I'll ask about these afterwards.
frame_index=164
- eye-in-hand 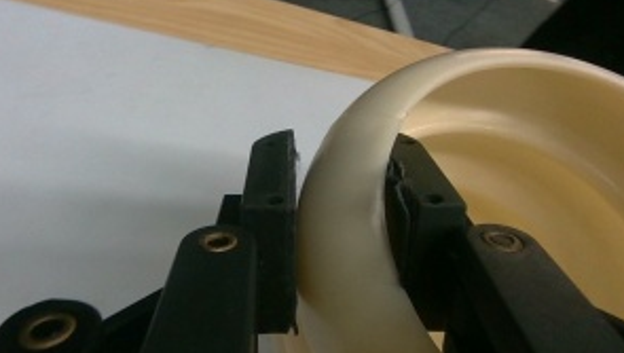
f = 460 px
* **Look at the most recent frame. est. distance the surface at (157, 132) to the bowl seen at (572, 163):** 184 millimetres
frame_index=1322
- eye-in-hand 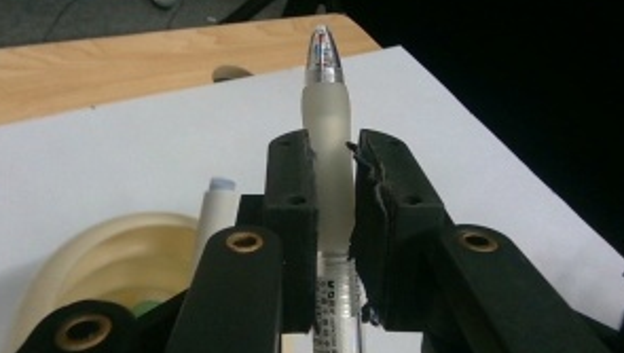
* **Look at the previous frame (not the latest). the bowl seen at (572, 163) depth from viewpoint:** 185 millimetres
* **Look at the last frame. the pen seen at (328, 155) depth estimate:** 107 millimetres
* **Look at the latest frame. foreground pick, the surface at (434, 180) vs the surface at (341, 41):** the surface at (434, 180)
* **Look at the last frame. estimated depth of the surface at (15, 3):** 1214 millimetres
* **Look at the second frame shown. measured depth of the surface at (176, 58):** 431 millimetres
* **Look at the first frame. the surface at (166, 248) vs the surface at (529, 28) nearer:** the surface at (166, 248)
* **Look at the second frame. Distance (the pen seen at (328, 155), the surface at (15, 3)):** 1465 millimetres
